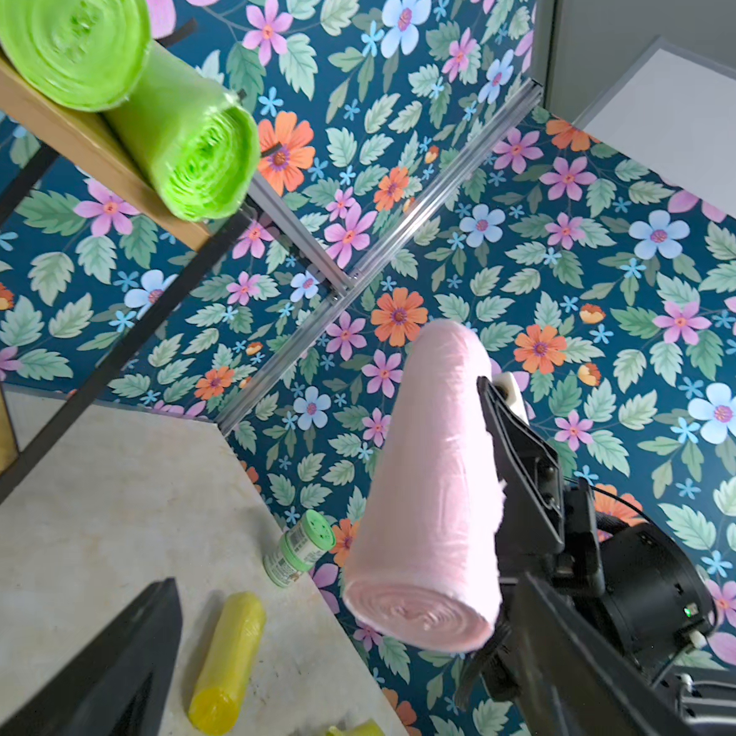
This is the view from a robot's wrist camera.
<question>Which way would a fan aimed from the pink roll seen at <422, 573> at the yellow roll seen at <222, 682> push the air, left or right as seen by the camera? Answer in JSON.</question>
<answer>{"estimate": "left"}</answer>
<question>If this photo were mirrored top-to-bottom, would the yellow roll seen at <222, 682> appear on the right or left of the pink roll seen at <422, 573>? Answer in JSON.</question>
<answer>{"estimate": "left"}</answer>
